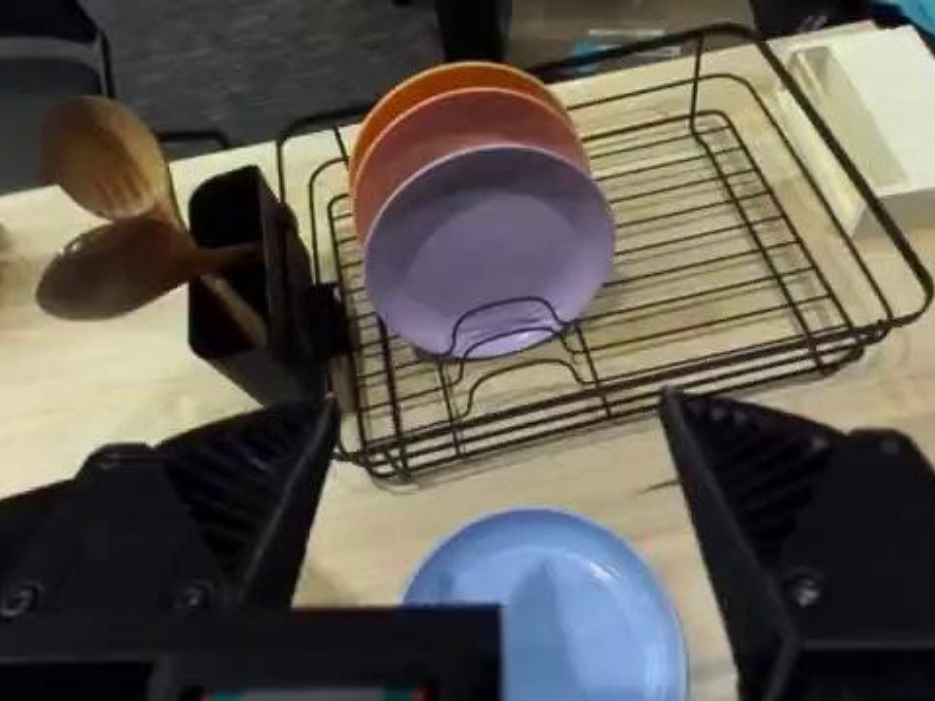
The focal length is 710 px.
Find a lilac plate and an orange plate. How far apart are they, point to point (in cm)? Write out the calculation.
Lilac plate: at (491, 234), depth ~ 49.9 cm
Orange plate: at (470, 117), depth ~ 48.3 cm
Difference in the image plane ~ 7.8 cm
Depth difference = 49.9 - 48.3 = 1.6 cm
Total distance = sqrt(difference in the image plane**2 + depth difference**2) = sqrt(7.8**2 + 1.6**2) = 8.0 cm
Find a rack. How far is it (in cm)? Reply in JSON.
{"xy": [743, 302], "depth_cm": 56.0}
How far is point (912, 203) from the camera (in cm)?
55.5
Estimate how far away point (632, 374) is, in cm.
53.4
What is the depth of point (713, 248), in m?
0.588
